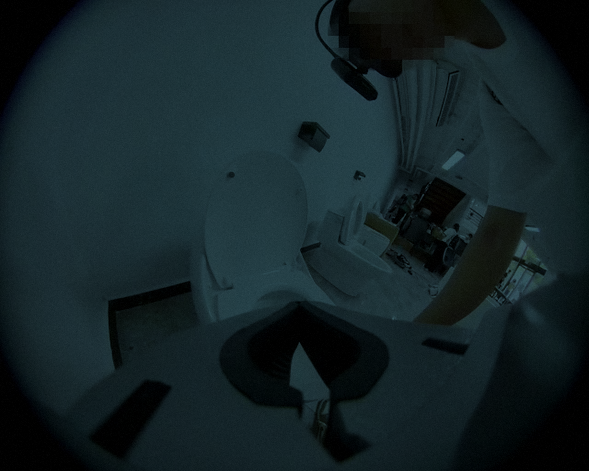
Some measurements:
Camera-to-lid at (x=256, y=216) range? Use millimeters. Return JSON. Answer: {"estimate_mm": 418}
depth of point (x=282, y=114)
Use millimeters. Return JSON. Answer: {"estimate_mm": 586}
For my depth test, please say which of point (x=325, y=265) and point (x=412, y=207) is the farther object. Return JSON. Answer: {"estimate": "point (x=412, y=207)"}
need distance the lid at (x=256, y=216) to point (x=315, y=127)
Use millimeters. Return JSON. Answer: {"estimate_mm": 649}
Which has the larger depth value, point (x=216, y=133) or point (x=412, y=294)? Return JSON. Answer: {"estimate": "point (x=412, y=294)"}
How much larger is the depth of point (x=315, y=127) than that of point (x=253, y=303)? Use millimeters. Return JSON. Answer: {"estimate_mm": 291}
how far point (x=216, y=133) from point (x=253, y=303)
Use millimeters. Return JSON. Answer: {"estimate_mm": 645}
